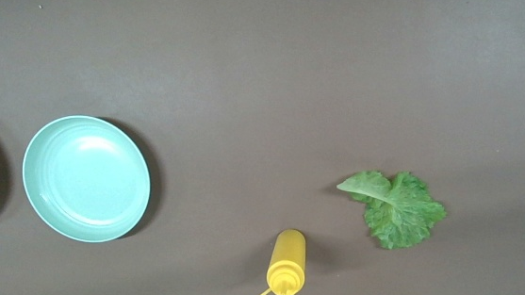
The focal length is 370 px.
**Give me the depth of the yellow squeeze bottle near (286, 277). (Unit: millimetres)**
Depth: 439 mm.

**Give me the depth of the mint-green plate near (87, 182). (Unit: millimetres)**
Depth: 576 mm.

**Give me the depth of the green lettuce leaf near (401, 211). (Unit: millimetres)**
Depth: 555 mm.

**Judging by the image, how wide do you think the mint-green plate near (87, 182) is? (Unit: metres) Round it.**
Something like 0.20 m.

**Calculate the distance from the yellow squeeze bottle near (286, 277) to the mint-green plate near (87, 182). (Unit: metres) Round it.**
It comes to 0.37 m.

